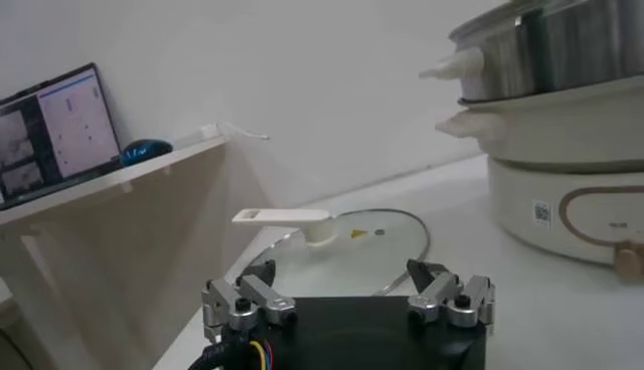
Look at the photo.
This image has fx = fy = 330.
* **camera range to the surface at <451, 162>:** 70.6 cm
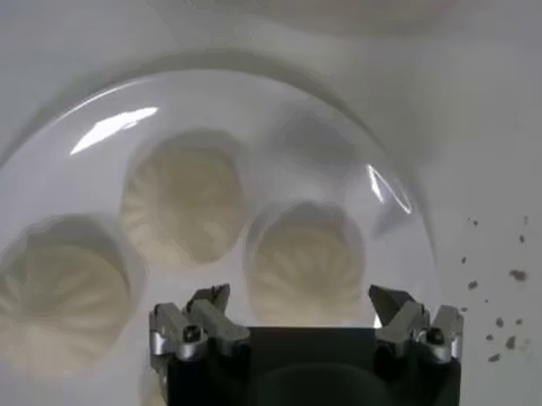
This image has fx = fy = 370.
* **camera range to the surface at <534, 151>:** 29.5 cm
